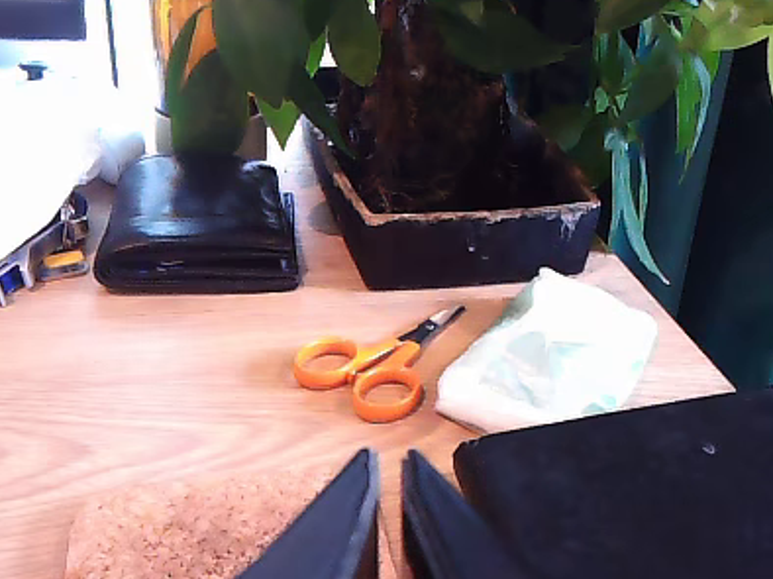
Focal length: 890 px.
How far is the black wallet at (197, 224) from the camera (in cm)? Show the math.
Real size ≈ 8.7 cm
Opposite edges: (108, 224), (293, 224)
Size in the image = 293 - 108 = 185 px
Distance from the camera = focal length × real size / size in the image = 890 × 8.7 / 185 = 41.9 cm
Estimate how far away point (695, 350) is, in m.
0.387
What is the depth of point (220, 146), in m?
0.492
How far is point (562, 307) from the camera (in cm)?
38.1
